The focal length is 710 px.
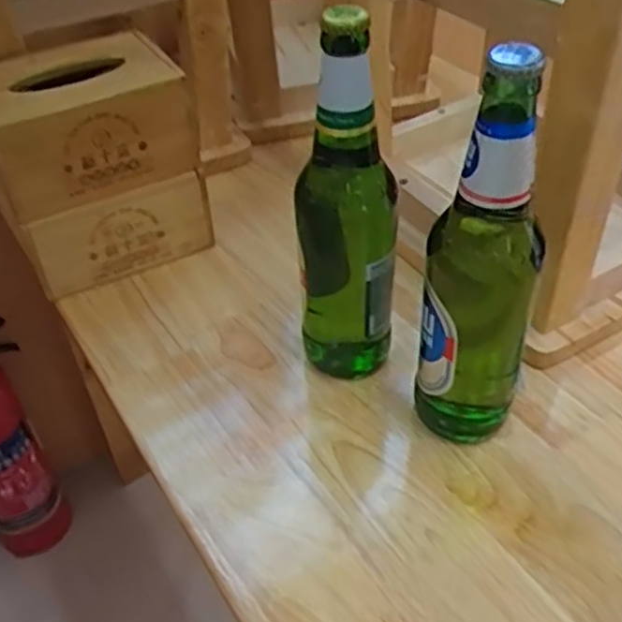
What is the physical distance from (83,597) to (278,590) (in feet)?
3.264

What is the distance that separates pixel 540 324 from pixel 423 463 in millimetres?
141

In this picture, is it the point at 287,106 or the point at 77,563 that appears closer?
the point at 287,106

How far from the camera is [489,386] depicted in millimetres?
468

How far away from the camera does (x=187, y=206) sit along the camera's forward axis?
2.038ft

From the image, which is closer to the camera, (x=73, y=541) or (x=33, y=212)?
(x=33, y=212)

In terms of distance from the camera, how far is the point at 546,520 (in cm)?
45.1

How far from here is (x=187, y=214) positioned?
2.051 ft

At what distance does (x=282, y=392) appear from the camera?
1.755 ft

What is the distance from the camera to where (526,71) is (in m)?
0.337

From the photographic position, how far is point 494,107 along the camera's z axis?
0.359 metres

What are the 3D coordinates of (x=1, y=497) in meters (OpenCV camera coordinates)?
(-0.485, 0.293, 1.102)

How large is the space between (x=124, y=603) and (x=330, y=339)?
94.3cm

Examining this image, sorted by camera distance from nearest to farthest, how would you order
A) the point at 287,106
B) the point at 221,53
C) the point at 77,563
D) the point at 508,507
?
the point at 508,507, the point at 221,53, the point at 287,106, the point at 77,563

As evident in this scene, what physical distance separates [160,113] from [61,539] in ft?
3.174

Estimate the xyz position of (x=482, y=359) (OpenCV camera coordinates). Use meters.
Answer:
(0.110, 0.031, 0.457)

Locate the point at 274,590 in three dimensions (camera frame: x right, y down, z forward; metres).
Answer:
(-0.021, 0.166, 0.422)

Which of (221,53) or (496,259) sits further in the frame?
(221,53)

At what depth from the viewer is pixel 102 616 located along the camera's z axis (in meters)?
1.261

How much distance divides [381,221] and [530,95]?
14.8 cm

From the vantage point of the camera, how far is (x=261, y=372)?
0.552 m

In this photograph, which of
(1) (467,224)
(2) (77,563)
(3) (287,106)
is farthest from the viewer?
(2) (77,563)

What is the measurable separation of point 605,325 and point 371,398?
0.191 metres
